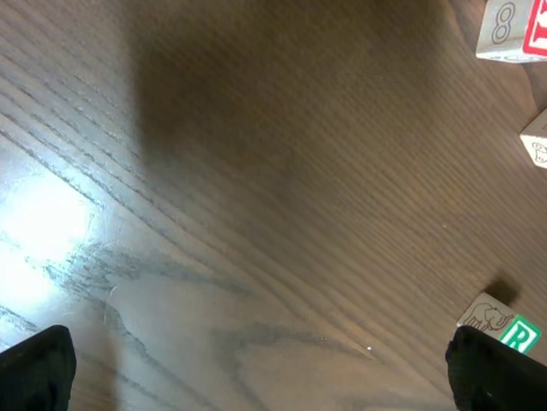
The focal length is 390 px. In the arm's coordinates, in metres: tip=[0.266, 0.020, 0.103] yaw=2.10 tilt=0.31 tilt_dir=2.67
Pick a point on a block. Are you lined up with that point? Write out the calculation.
Block: at (530, 25)
Where the gripper would land: (196, 214)
Offset right in the image ~ 0.159 m
Offset up in the image ~ 0.094 m
Image right, in the arm's axes = (cos(yaw), sin(yaw)) = (cos(2.10), sin(2.10)) = (-0.505, 0.863)
Image up, in the arm's axes = (-sin(yaw), cos(yaw)) = (-0.863, -0.505)
Move = offset right * image right + offset up * image up = 0.159 * (-0.505, 0.863) + 0.094 * (-0.863, -0.505) = (-0.161, 0.090) m
Target = tip + move = (0.266, 0.020) + (-0.161, 0.090) = (0.105, 0.110) m
Distance to move = sqrt((-0.161)**2 + 0.090**2) = 0.184 m
Lined up (within 0.02 m)? 0.184 >= 0.02, so no
